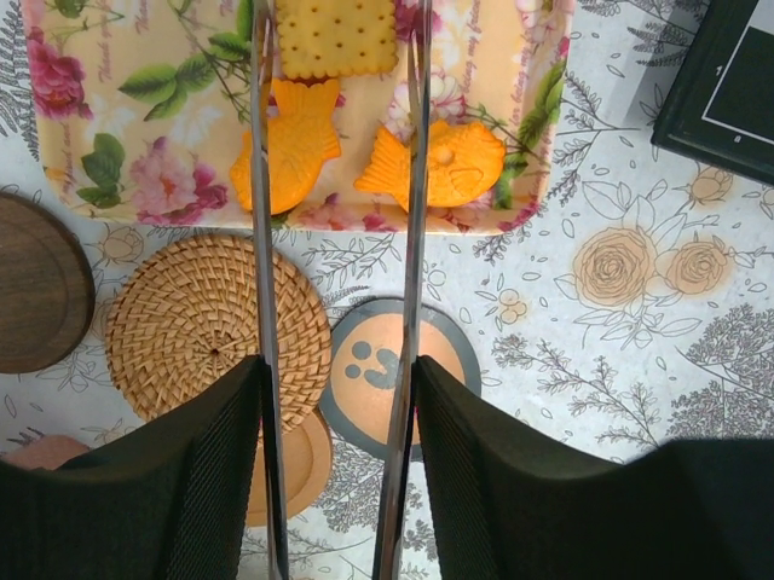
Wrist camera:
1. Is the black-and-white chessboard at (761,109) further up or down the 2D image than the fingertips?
up
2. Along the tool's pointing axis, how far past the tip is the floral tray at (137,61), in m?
0.132m
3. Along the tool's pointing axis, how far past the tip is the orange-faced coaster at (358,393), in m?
0.050m
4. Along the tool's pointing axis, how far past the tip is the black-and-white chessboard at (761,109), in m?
0.110m
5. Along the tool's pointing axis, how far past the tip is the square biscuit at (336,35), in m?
0.126m
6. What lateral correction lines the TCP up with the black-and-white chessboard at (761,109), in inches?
right 6.6in
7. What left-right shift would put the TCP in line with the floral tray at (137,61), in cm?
left 8.6cm
